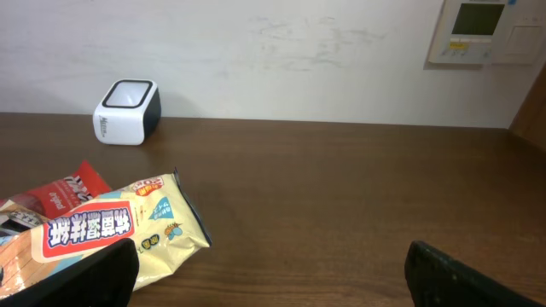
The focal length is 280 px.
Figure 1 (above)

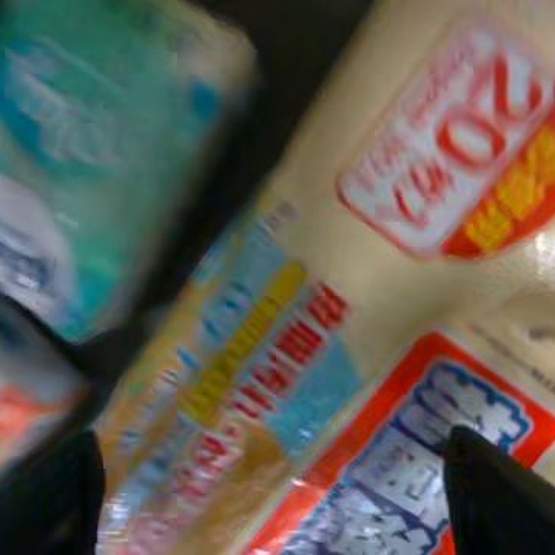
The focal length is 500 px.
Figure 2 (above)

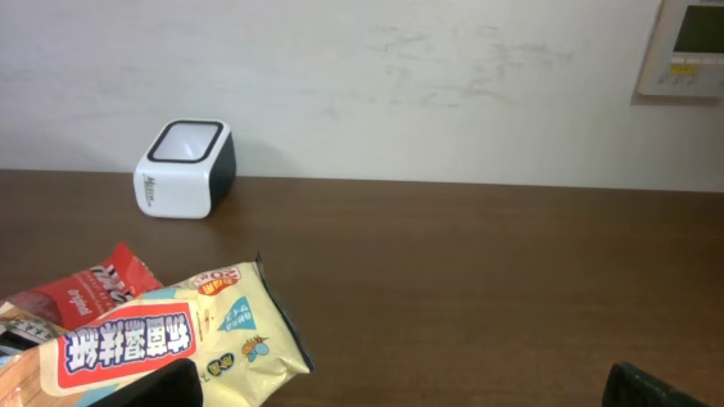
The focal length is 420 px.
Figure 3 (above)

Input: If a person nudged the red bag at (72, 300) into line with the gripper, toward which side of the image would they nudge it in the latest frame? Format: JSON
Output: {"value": "right"}
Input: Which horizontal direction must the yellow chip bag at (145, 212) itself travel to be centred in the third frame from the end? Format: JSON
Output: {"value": "right"}
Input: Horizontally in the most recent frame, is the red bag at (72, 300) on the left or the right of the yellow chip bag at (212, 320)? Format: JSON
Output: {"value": "left"}
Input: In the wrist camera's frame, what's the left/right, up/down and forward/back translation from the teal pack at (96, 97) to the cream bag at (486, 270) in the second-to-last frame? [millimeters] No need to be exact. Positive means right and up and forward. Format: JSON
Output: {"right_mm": 73, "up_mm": -34, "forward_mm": -5}
